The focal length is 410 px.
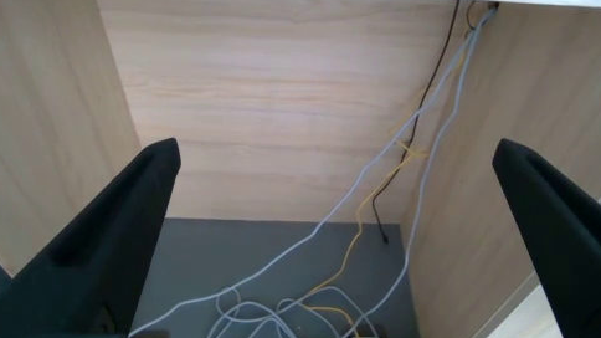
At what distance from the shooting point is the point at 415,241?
1134 mm

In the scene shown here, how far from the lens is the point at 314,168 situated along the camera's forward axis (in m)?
1.120

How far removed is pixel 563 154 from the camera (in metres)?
0.571

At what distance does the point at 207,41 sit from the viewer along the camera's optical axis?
0.861m

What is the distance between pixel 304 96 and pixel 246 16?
220 mm

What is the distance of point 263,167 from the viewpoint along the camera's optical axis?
1118mm

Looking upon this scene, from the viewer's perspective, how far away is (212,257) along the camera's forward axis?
3.921 feet

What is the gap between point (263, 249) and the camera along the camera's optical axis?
1.217m

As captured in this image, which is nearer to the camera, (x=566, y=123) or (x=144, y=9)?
(x=566, y=123)

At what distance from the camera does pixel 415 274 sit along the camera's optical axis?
1128 mm

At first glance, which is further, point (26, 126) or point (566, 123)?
point (26, 126)

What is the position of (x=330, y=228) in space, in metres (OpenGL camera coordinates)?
(0.092, -0.180, -1.264)

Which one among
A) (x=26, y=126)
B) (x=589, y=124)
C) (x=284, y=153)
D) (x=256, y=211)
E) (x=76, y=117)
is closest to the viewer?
(x=589, y=124)

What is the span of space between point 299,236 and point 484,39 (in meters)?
0.725

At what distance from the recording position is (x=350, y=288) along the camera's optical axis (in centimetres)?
115.0

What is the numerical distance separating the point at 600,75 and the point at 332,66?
19.75 inches

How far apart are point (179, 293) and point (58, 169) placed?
0.530 metres

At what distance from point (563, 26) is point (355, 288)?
2.643 ft

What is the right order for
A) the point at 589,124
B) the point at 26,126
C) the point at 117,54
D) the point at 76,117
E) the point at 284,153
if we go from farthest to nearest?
1. the point at 284,153
2. the point at 117,54
3. the point at 76,117
4. the point at 26,126
5. the point at 589,124

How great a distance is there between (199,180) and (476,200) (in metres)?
0.709

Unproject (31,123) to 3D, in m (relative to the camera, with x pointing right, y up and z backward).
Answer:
(-0.405, 0.068, -0.647)

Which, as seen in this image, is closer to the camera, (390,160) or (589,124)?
(589,124)

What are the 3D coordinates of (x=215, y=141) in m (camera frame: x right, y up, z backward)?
(-0.210, 0.066, -1.055)
